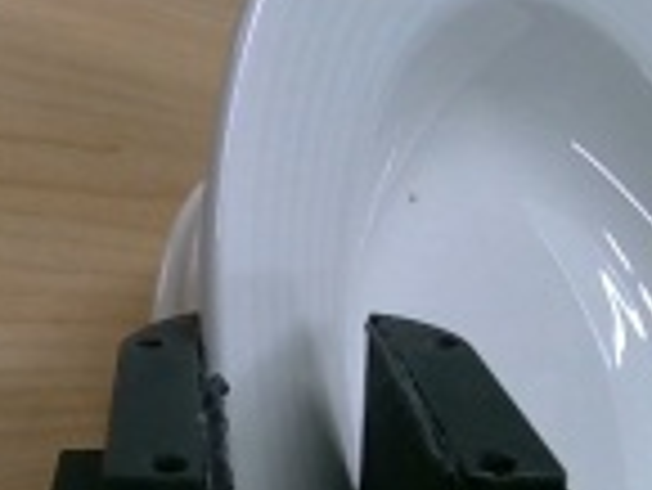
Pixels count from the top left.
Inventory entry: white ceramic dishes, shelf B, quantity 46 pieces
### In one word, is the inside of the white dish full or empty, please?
Empty

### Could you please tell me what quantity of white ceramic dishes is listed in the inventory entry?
The entry lists 46 pieces.

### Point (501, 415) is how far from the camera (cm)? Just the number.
8.5

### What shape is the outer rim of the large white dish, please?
Curved and rounded

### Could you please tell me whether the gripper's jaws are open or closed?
Open, around the dish's rim

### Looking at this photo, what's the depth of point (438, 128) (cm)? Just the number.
19.0

